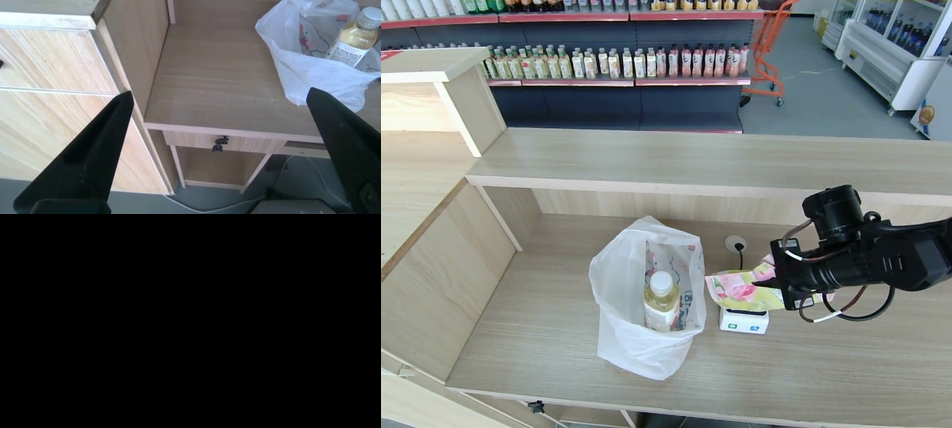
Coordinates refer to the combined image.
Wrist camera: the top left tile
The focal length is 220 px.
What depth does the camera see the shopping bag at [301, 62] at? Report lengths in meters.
0.441 meters
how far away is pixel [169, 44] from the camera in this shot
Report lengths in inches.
23.3 inches
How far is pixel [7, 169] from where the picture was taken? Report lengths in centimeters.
86.7 centimeters
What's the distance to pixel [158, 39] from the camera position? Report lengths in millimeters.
539 millimeters
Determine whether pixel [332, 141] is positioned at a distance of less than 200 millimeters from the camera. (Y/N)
Y
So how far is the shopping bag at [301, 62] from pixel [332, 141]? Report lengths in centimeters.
38.3 centimeters
